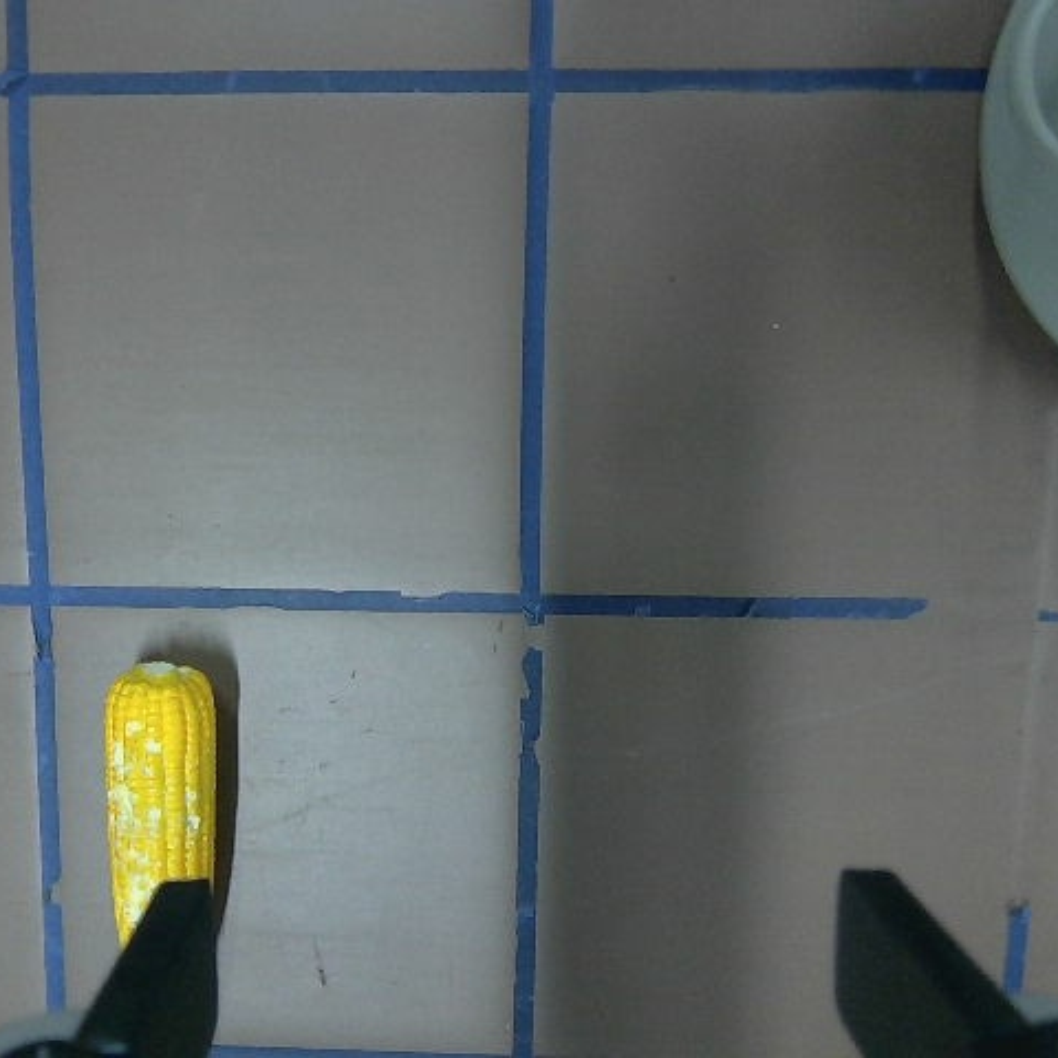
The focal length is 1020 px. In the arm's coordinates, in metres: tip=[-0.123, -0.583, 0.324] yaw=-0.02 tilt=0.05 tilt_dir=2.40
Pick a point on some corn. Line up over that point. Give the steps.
Corn: at (159, 717)
Going straight down, the gripper lands at: (495, 597)
Gap right in the picture ≈ -0.151 m
Gap up in the picture ≈ -0.045 m
Picture right, in the arm's axes = (cos(yaw), sin(yaw)) = (cos(-0.02), sin(-0.02)) = (1.000, -0.020)
Picture up, in the arm's axes = (-sin(yaw), cos(yaw)) = (0.020, 1.000)
Move = gap right × picture right + gap up × picture up = -0.151 × (1.000, -0.020) + (-0.045) × (0.020, 1.000) = (-0.152, -0.042) m
Goal = tip + move = (-0.123, -0.583) + (-0.152, -0.042) = (-0.275, -0.625) m
Distance to move = √((-0.152)² + (-0.042)²) = 0.158 m
Lined up before moving (within 0.02 m)? 0.158 ≥ 0.02, so no
